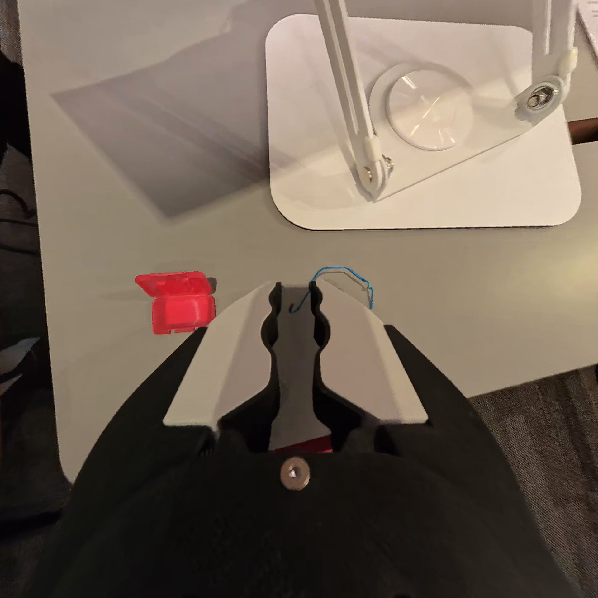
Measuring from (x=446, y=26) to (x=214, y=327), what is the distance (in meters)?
0.287

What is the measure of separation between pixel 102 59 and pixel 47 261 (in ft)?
0.478

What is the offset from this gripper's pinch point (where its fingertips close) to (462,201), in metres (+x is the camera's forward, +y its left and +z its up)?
(0.031, -0.116, 0.061)

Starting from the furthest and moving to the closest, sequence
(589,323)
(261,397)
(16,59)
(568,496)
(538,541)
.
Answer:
(568,496) → (16,59) → (589,323) → (261,397) → (538,541)

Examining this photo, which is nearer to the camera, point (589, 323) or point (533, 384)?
point (589, 323)

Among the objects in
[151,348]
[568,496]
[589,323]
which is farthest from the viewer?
[568,496]

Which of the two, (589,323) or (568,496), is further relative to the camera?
(568,496)

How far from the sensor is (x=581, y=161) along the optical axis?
192 mm

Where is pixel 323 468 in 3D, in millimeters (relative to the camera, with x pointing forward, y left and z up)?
(51, -5, -34)

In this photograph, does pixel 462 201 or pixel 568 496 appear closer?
pixel 462 201

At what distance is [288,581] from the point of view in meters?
0.038

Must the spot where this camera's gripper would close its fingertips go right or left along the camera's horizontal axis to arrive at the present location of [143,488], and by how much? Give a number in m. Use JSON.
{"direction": "left", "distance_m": 0.030}

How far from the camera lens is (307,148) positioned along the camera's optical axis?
17.2 cm

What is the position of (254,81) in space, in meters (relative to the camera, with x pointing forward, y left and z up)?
(0.180, 0.032, 0.156)

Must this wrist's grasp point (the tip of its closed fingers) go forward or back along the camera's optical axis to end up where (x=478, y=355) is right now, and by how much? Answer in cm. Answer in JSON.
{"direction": "forward", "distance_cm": 1.9}

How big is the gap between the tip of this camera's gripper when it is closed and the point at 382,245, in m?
0.070

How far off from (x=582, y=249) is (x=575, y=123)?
0.105 metres

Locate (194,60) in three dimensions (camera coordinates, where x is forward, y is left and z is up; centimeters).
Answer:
(17.9, 7.5, 17.0)

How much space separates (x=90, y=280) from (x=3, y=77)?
164mm

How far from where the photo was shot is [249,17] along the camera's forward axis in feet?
0.616

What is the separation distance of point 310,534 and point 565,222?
0.843 feet

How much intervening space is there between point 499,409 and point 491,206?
0.958 meters

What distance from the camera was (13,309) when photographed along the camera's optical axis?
0.333m

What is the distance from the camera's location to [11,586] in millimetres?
709

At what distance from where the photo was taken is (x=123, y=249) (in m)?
0.156

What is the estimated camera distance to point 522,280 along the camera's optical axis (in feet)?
0.572

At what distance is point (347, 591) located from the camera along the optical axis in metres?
0.037
